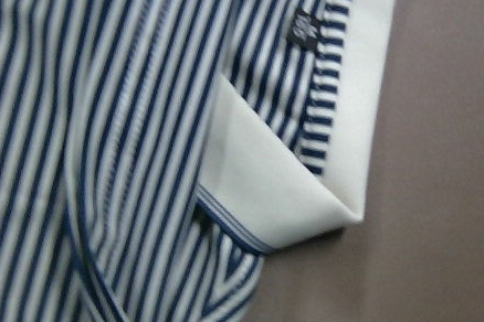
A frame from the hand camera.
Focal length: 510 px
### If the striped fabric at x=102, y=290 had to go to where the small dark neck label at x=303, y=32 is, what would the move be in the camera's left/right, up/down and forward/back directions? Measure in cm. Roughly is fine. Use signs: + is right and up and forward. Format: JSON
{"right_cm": 7, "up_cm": 10, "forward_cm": 3}

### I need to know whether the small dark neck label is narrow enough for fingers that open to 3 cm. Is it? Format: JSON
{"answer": true}

